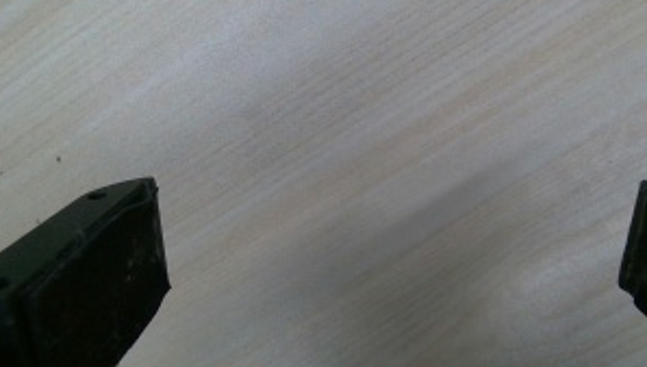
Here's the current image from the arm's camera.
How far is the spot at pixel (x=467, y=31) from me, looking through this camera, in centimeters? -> approx. 13.0 centimeters
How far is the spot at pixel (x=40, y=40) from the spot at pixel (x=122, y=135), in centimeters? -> approx. 3.9 centimeters
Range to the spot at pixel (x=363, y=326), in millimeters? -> approx. 137 millimeters
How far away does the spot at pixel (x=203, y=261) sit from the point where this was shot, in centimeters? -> approx. 14.4 centimeters
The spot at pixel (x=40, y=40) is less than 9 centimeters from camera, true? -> no
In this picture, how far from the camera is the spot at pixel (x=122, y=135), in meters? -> approx. 0.148 meters
